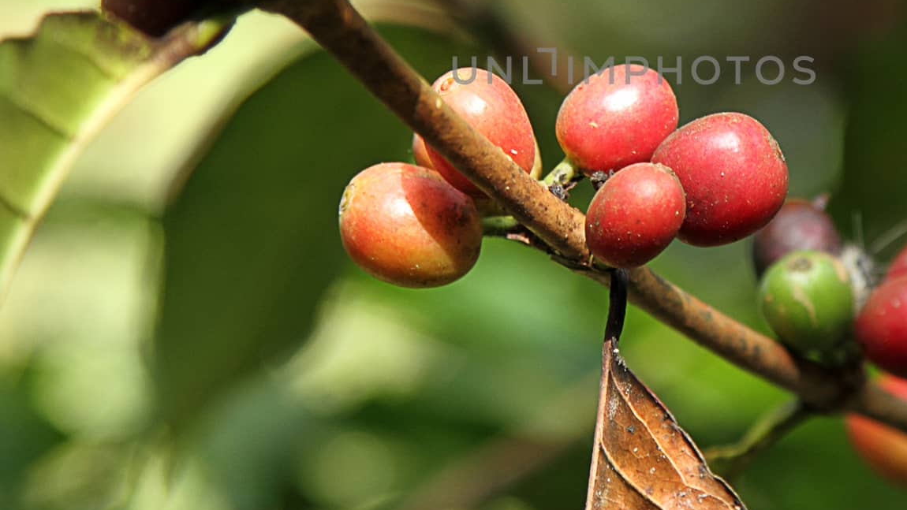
Please report the distance between the lens and the green leaf at (266, 224). (in centimeters) around 31.2 centimetres
I want to know how far the coffee cherry at (409, 225) is from the camera. (in centimeters) around 20.2 centimetres
From where this photo was taken, how far away is point (905, 307) in centimeters? around 22.3 centimetres
